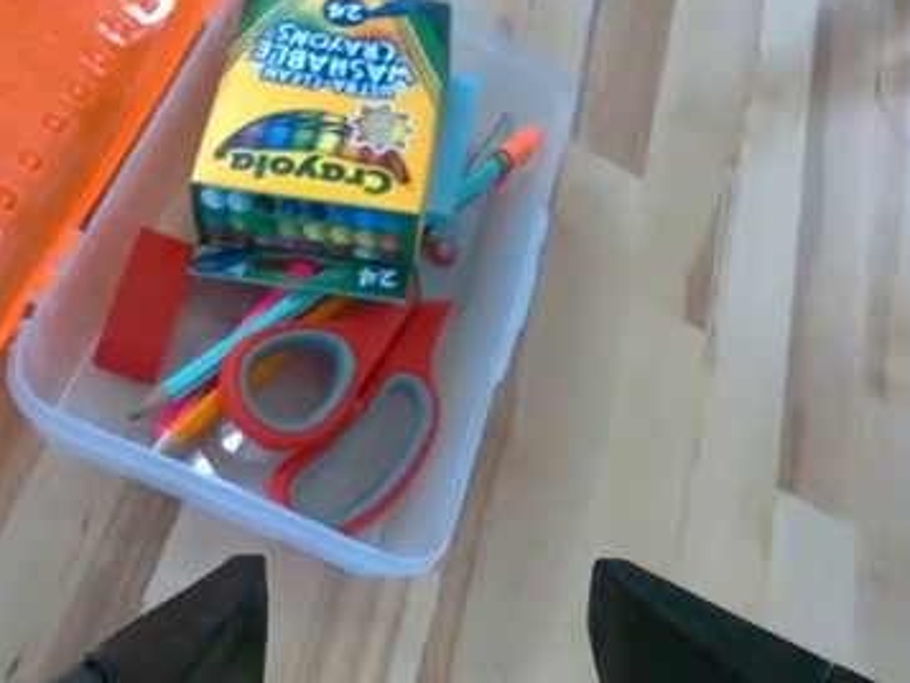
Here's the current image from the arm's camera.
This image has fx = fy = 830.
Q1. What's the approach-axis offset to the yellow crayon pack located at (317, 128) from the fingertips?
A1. approx. 187 millimeters

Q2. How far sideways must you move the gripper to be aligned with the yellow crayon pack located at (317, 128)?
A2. 28 millimeters to the left

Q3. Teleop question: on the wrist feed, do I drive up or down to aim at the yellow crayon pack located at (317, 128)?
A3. up

